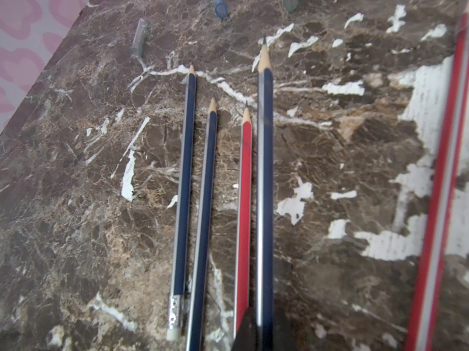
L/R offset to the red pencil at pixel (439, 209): 7.0 centimeters right
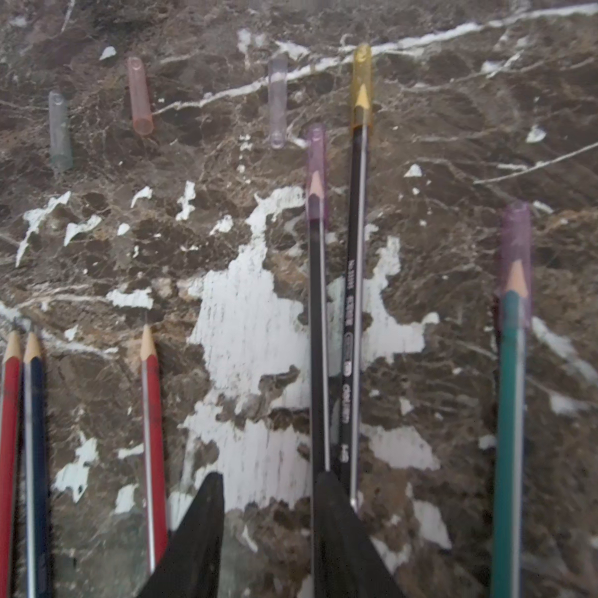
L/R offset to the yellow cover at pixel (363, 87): 4.4 centimeters right
